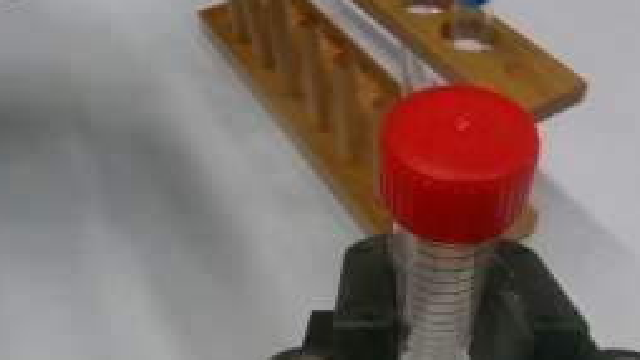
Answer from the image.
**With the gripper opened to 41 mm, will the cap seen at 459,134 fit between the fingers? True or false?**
True

